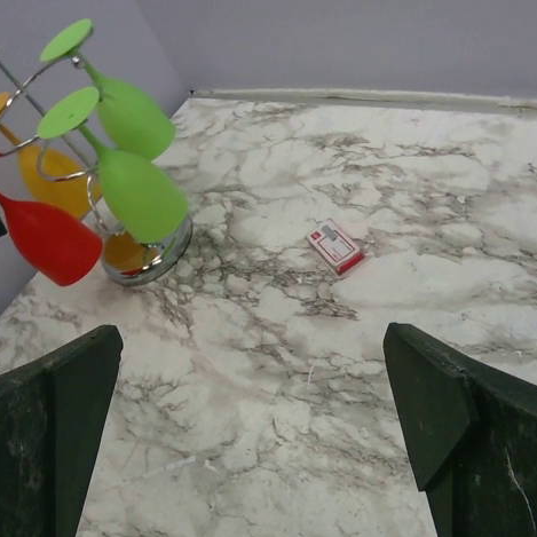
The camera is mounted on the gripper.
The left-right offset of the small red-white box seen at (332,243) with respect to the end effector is 81 mm to the right.
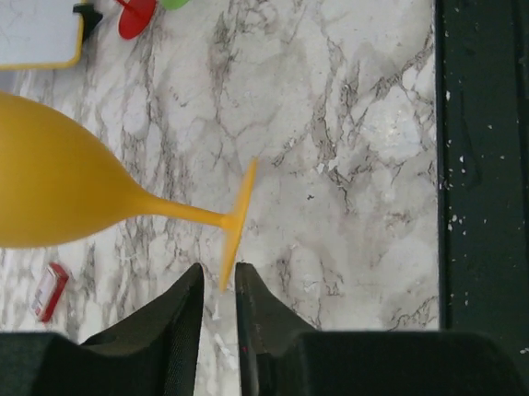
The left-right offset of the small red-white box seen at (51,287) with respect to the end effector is 228 mm to the left.
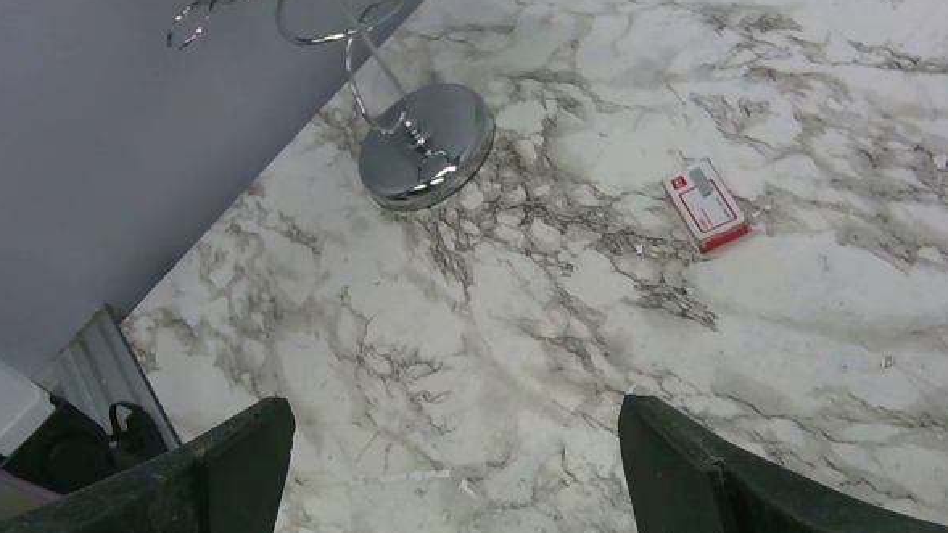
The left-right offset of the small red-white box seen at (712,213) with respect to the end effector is 176 mm to the right.
